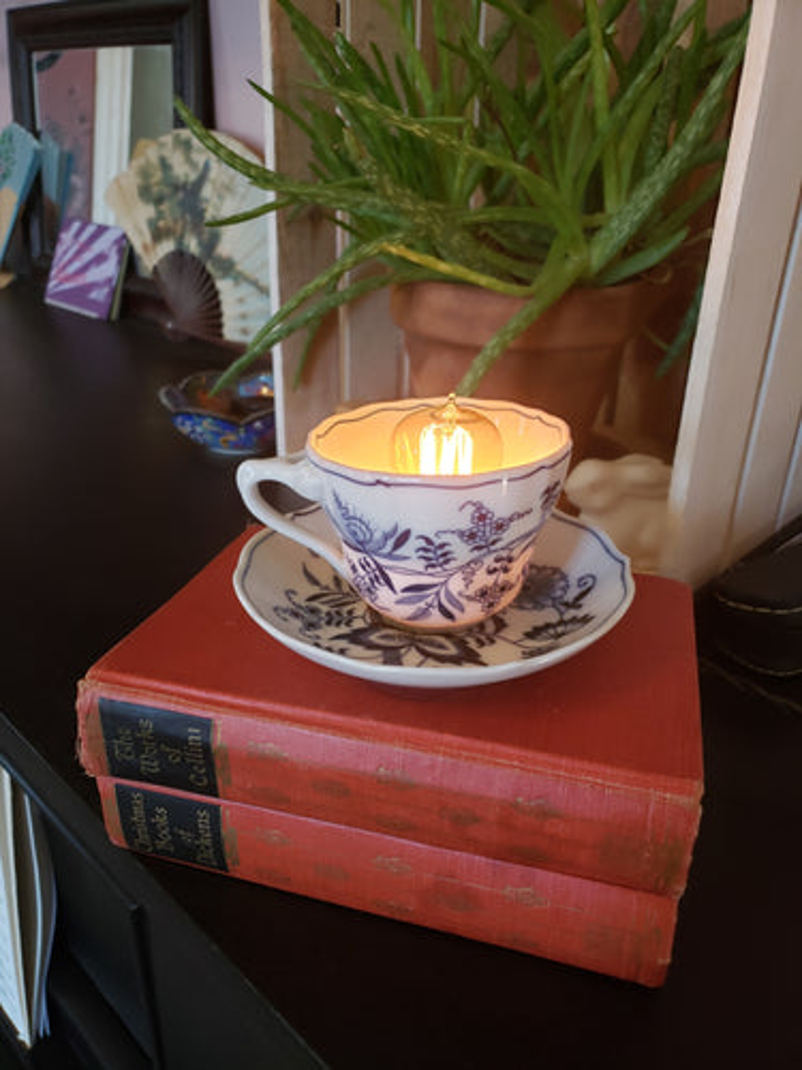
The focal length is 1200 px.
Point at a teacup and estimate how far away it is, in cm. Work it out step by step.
Location: (422, 514)
Edges: (242, 497), (546, 518)
Span in pixels = sqrt((546 - 242)**2 + (518 - 497)**2) = 305 px
Real span ~ 11.1 cm
Distance = focal length * real span / span in pixels = 1200 * 11.1 / 305 = 43.7 cm
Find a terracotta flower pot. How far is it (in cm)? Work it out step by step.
Location: (535, 358)
Edges: (405, 334), (621, 354)
Span in pixels = sqrt((621 - 405)**2 + (354 - 334)**2) = 217 px
Real span ~ 10.6 cm
Distance = focal length * real span / span in pixels = 1200 * 10.6 / 217 = 58.6 cm
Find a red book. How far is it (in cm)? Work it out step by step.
Location: (415, 745)
Edges: (78, 698), (698, 771)
Span in pixels = sqrt((698 - 78)**2 + (771 - 698)**2) = 624 px
Real span ~ 21.4 cm
Distance = focal length * real span / span in pixels = 1200 * 21.4 / 624 = 41.2 cm
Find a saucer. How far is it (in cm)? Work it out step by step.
Location: (439, 660)
Edges: (247, 608), (627, 604)
Span in pixels = sqrt((627 - 247)**2 + (608 - 604)**2) = 380 px
Real span ~ 14.5 cm
Distance = focal length * real span / span in pixels = 1200 * 14.5 / 380 = 45.8 cm
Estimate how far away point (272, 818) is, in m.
0.42
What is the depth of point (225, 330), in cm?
101.8
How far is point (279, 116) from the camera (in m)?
0.61
